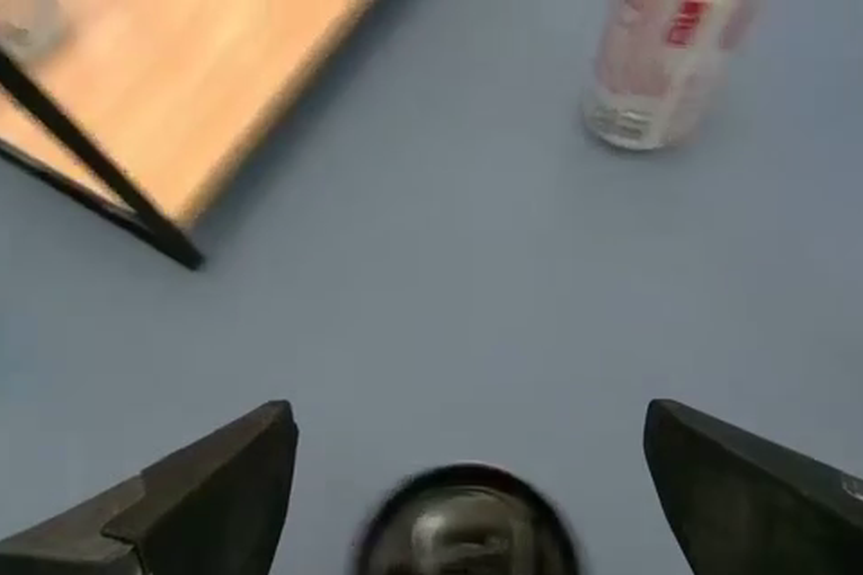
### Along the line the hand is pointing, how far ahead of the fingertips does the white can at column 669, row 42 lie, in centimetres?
22 centimetres

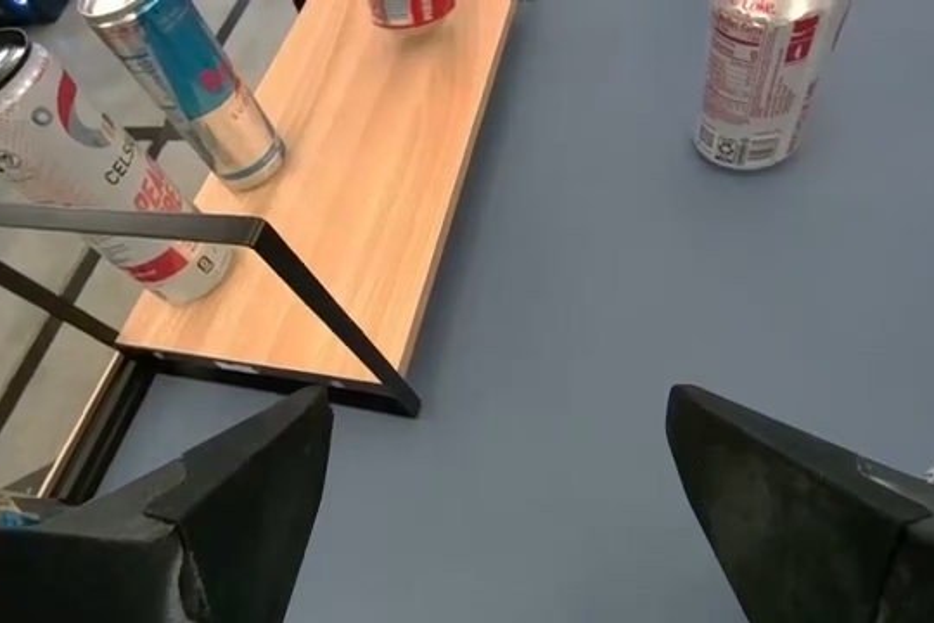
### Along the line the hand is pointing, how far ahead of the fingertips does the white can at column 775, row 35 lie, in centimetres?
21 centimetres

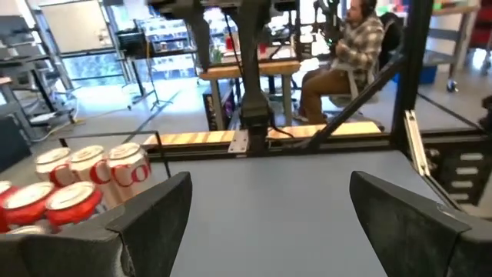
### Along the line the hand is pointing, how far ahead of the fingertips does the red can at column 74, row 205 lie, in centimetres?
17 centimetres

